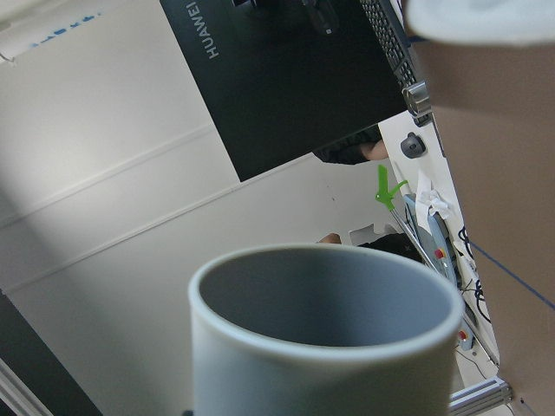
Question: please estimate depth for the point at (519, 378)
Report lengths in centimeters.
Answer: About 84.4 cm from the camera.

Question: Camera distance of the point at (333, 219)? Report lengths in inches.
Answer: The camera is 111.0 in from the point at (333, 219).

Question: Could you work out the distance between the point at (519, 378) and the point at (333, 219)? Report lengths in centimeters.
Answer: It's about 199.7 cm.

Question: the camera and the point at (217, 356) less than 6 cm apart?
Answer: nope

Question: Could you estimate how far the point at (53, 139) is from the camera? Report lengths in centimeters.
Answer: Approximately 254.1 cm.

